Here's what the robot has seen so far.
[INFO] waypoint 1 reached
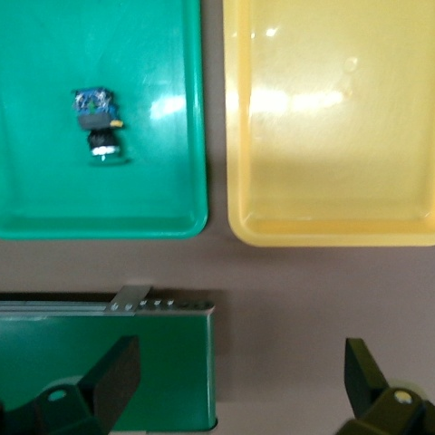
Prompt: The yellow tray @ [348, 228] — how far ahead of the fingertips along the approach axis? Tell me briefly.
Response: 25.0 centimetres more.

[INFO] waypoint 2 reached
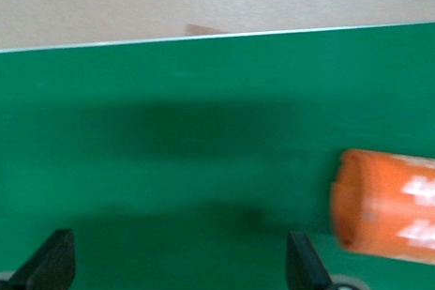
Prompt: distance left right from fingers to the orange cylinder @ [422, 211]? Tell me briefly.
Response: Close to 9.6 centimetres to the right.

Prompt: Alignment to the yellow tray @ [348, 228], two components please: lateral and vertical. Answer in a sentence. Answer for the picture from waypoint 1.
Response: It needs 10.6 centimetres to the right and 2.0 centimetres up.

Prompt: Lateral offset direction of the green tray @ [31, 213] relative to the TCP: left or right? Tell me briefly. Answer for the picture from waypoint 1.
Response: Hmm, left.

